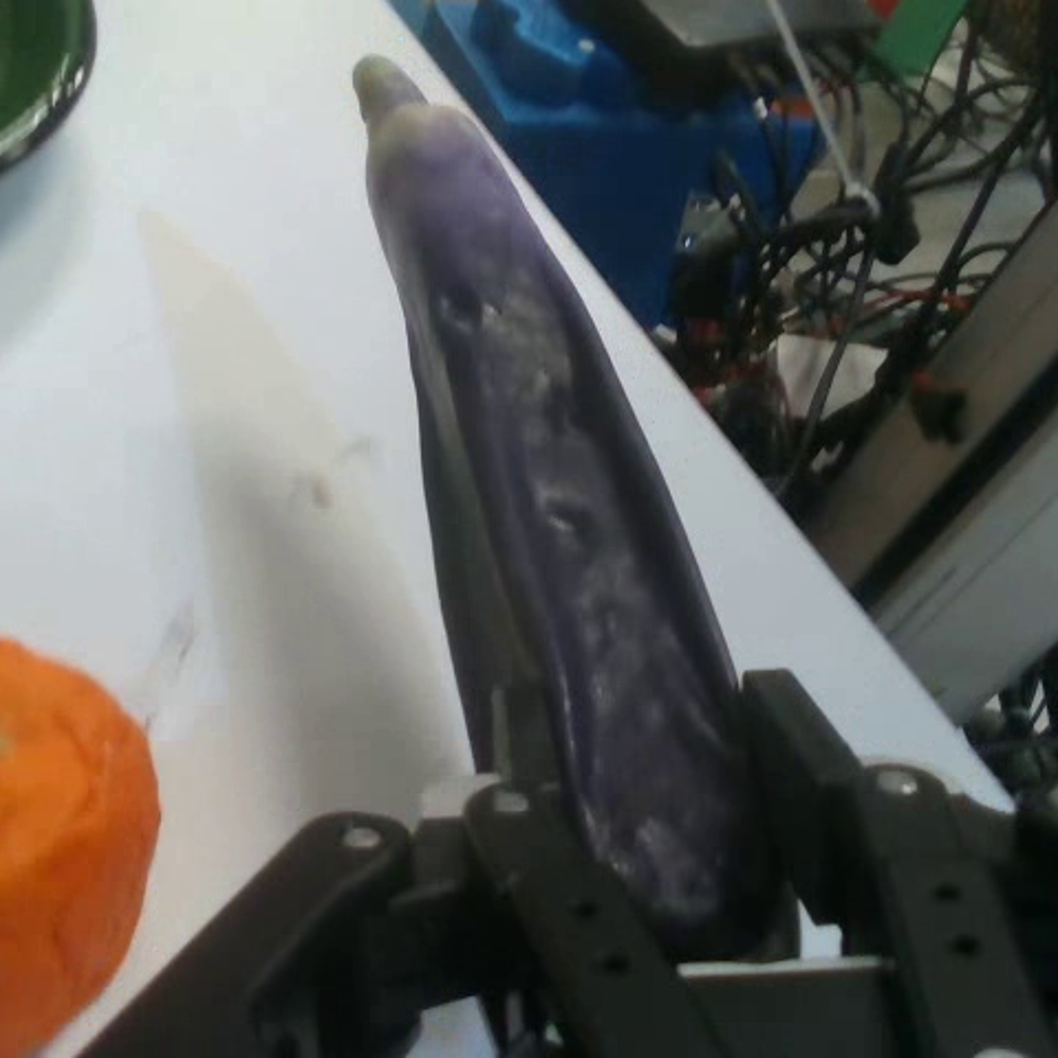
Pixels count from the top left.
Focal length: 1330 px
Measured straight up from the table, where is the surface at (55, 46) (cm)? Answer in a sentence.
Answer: Its height is 2.9 centimetres.
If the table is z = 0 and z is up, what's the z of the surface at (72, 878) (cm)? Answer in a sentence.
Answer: It's 4.5 centimetres up.
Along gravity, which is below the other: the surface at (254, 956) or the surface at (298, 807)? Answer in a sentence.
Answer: It's the surface at (298, 807).
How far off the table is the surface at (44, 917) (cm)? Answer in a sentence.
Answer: It's 4.2 centimetres up.
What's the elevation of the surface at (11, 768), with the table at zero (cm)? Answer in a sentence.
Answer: It's 5.0 centimetres up.
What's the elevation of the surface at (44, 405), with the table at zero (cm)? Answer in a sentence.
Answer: Its height is 0.0 centimetres.
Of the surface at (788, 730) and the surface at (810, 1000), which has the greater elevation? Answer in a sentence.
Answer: The surface at (810, 1000) is higher.
